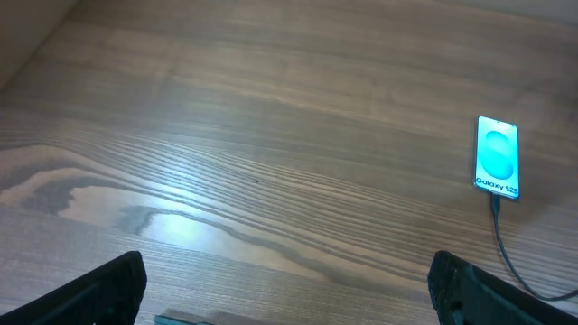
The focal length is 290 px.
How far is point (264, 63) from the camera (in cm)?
56.1
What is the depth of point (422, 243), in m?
0.42
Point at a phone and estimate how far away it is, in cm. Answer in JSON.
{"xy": [497, 167], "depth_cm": 47.6}
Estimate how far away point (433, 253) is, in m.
0.41
